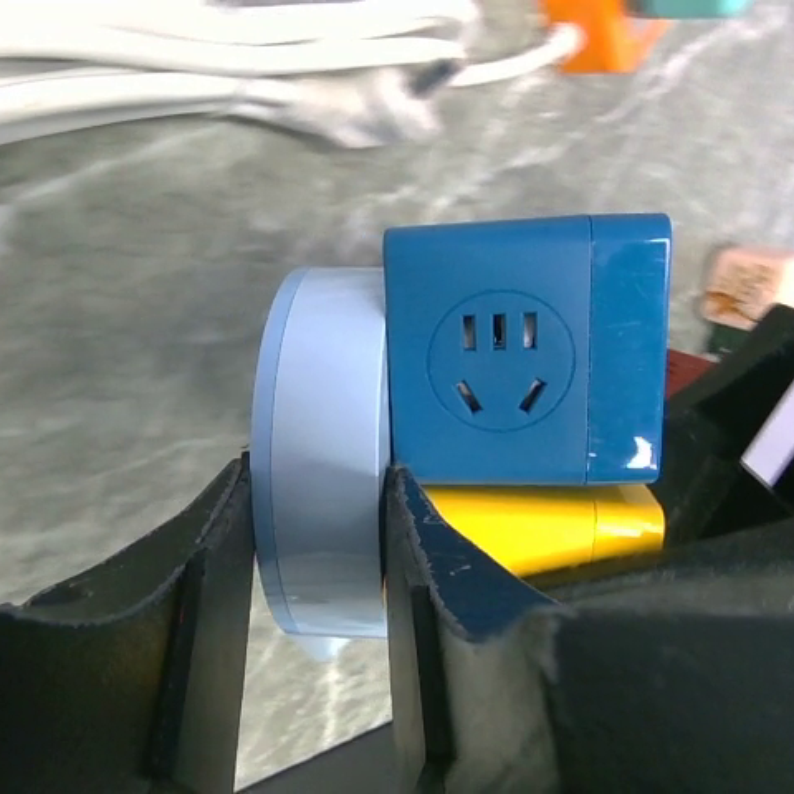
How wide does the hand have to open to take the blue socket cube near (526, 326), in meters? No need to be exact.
0.06 meters
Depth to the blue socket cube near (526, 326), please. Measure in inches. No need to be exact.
5 inches
